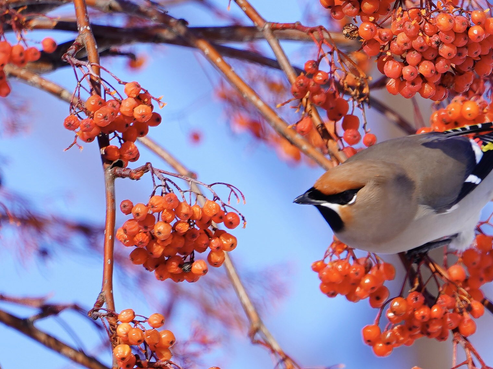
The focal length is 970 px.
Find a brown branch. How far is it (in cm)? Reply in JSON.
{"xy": [174, 39], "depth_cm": 59.7}
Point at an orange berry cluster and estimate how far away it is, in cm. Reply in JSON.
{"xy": [447, 301], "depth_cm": 52.6}
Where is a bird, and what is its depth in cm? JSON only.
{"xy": [421, 190], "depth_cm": 62.2}
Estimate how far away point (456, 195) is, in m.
0.640
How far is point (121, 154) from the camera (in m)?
0.439
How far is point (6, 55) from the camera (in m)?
0.512
